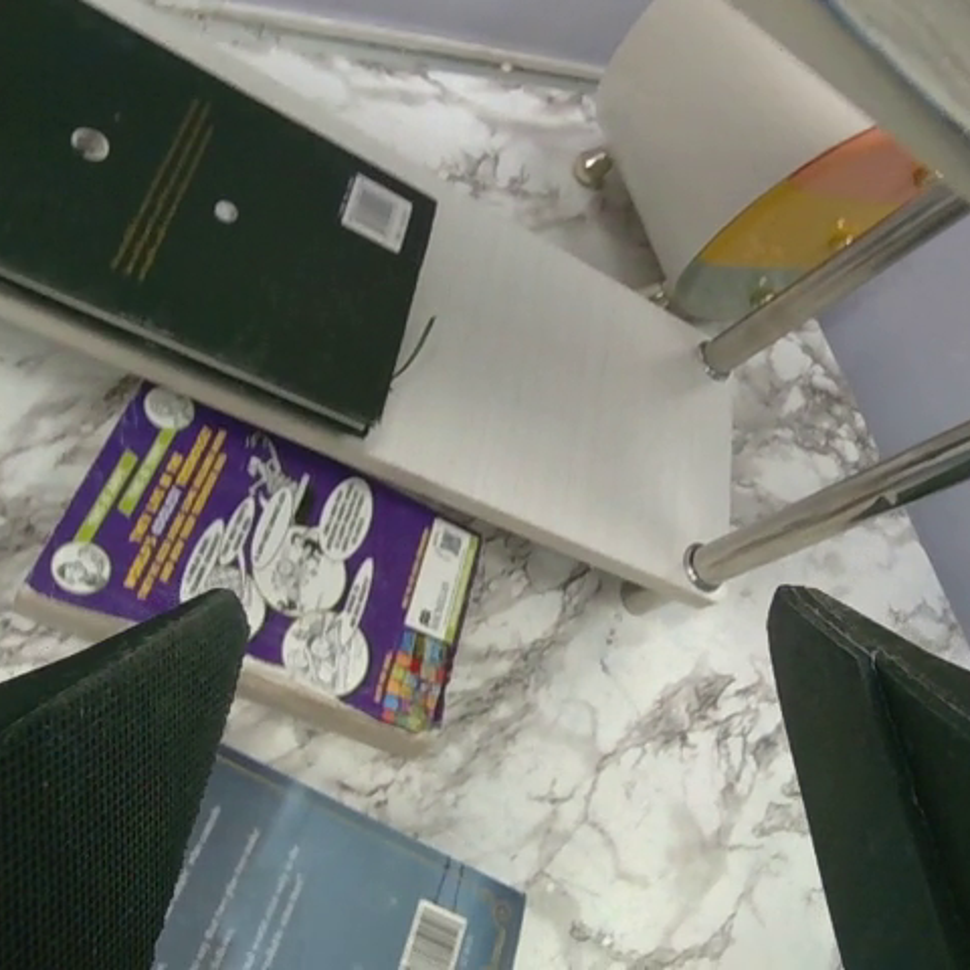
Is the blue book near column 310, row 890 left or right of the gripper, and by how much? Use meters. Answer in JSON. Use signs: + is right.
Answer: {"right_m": -0.082}
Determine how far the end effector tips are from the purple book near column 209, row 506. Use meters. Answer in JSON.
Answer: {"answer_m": 0.308}
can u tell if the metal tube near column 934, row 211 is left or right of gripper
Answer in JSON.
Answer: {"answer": "right"}
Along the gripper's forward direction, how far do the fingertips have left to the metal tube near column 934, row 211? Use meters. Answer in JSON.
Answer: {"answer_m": 0.335}
